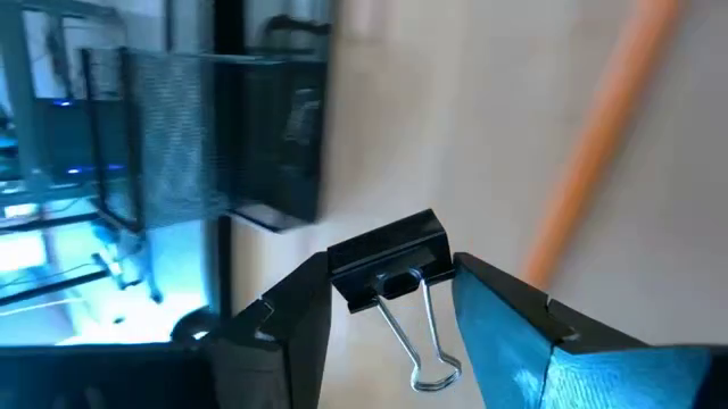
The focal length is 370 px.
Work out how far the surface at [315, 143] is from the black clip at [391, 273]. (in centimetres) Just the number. 16.3
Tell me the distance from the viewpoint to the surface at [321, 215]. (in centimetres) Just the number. 26.3
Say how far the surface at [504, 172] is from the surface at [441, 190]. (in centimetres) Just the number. 3.5
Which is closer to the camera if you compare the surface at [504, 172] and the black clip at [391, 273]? black clip at [391, 273]
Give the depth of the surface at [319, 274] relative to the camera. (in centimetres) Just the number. 8.7
